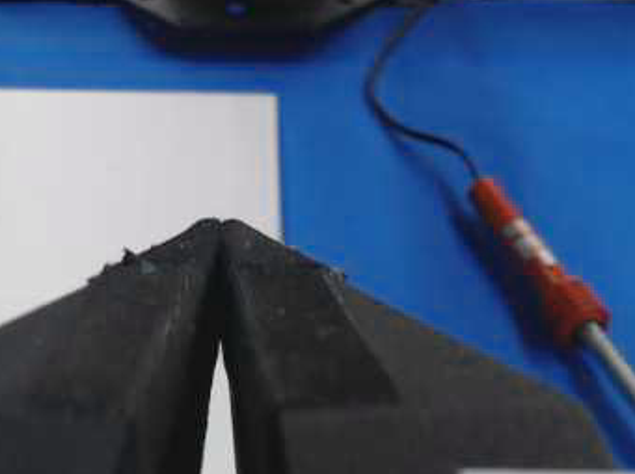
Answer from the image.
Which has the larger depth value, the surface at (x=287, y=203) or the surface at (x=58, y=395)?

The surface at (x=287, y=203).

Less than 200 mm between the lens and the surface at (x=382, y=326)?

Yes.

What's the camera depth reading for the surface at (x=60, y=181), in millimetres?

565 mm.

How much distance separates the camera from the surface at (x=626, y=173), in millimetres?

606 mm.

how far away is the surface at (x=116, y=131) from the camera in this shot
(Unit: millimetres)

606 mm.

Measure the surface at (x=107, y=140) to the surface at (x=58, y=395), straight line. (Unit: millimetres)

528 mm.

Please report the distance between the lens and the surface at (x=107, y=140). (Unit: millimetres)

599 mm.

